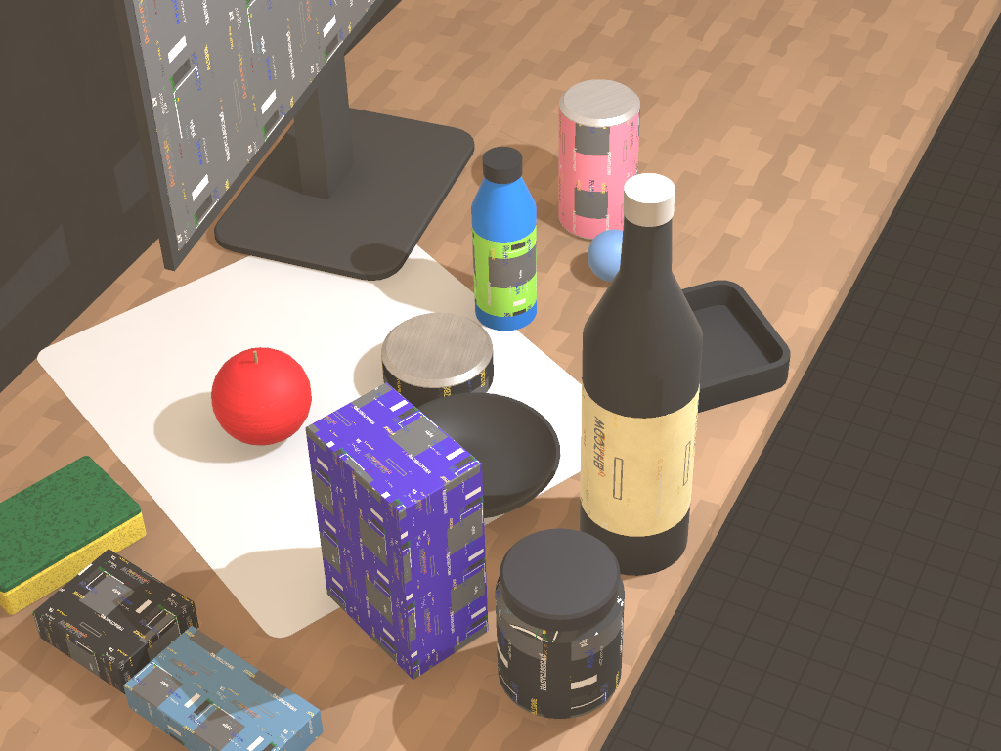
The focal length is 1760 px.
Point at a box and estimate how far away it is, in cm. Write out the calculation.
Pixel: (114, 618)
Edge pixels: (71, 659), (158, 581)
Apparent size = √((158 - 71)² + (659 - 581)²) = 117 px
True size ≈ 7.5 cm
Depth = focal length × true size / apparent size = 1760 × 7.5 / 117 = 112.8 cm
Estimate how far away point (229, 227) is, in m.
1.49
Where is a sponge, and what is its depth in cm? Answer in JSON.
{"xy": [62, 530], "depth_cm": 120.8}
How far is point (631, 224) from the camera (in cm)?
103.8
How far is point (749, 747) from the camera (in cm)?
218.8
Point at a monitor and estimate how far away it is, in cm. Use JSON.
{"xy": [239, 106], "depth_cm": 128.3}
